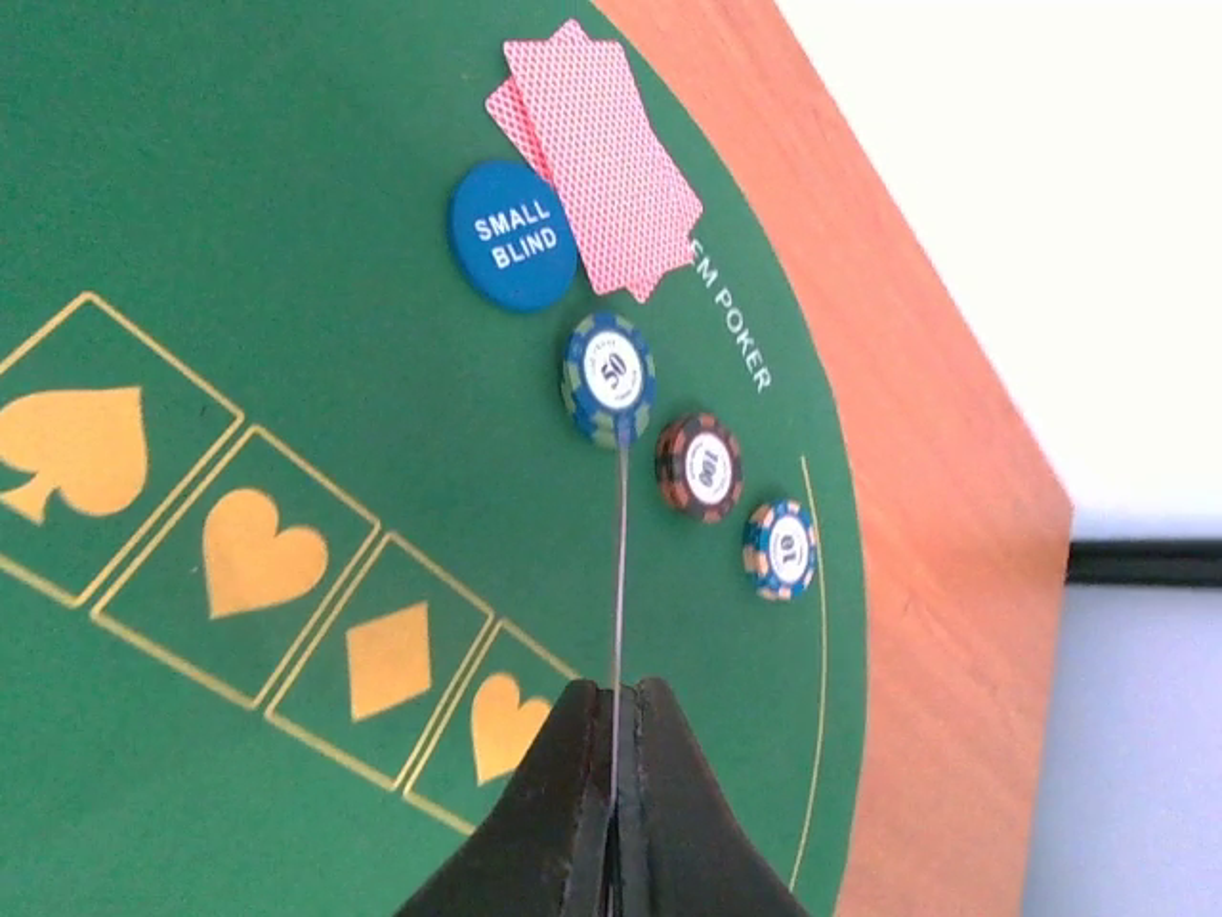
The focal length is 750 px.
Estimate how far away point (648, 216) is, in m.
0.288
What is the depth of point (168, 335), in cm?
17.5
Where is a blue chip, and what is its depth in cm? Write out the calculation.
Location: (510, 237)
Edges: (476, 166), (546, 307)
Span in pixels = √((546 - 476)² + (307 - 166)²) = 157 px
Physical span ≈ 4.9 cm
Distance = focal length × physical span / span in pixels = 750 × 4.9 / 157 = 23.4 cm
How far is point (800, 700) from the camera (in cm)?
32.5
